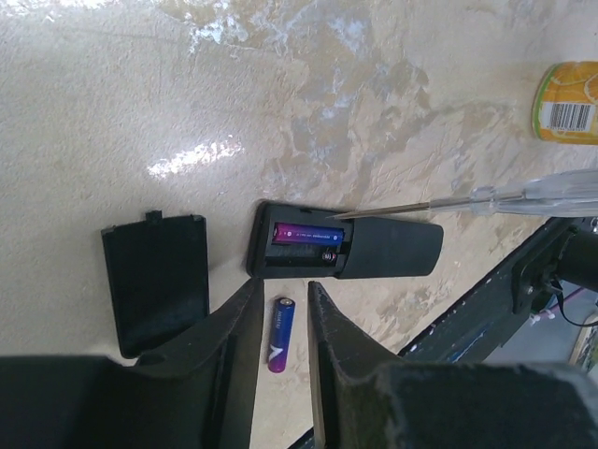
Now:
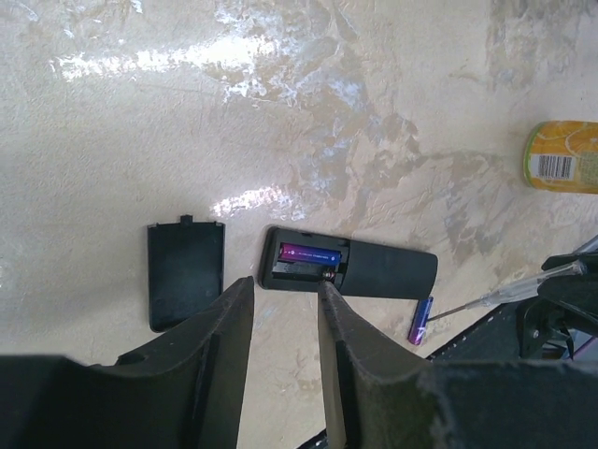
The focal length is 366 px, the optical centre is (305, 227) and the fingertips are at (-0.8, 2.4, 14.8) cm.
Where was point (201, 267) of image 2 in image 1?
[179, 272]
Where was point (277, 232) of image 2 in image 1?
[269, 209]
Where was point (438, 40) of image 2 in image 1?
out of view
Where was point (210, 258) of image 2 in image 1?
[190, 261]
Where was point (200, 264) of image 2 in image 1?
[178, 269]
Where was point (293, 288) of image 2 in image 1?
[289, 275]
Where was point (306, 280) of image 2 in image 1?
[303, 265]
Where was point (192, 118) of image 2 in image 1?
[147, 77]
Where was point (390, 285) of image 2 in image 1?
[393, 263]
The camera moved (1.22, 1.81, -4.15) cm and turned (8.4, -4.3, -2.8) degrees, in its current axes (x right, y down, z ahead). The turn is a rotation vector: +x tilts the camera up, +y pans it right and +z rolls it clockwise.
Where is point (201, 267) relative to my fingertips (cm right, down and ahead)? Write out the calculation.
In image 1: (179, 272)
Lens distortion: small
With the camera's turn undone = (179, 272) rotated by (-8.4, 4.3, 2.8) degrees = (203, 320)
Disparity in y = 320 - 267 = 53 px
Pixels from centre = 320 - 227 = 93 px
Depth = (focal length * move down - pixels from centre * move ahead) / disparity = (366 * 1.81 - 93 * (-4.15)) / 53 = (662.46 - (-385.95)) / 53 = 1048.41 / 53 = 19.8 cm
Right of the camera = (x - centre x) * depth / focal length = (201 - 305) * 19.8 / 366 = -5.6 cm
Down from the camera = (y - centre y) * depth / focal length = (267 - 227) * 19.8 / 366 = 2.2 cm
Offset = (right, down, depth) - fingertips = (-5.6, 2.2, 19.8) - (-0.8, 2.4, 14.8) = (-4.8, -0.2, 5.0) cm
Would the fingertips close on that exact spot? no
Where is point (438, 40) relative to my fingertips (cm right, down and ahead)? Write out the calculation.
In image 1: out of view, so can't triangulate
Depth by eye: about 25.1 cm
Right of the camera: about 9.3 cm
Down from the camera: about -13.0 cm
Offset = (right, down, depth) - fingertips = (9.3, -13.0, 25.1) - (-0.8, 2.4, 14.8) = (10.1, -15.4, 10.3) cm
Would the fingertips close on that exact spot? no
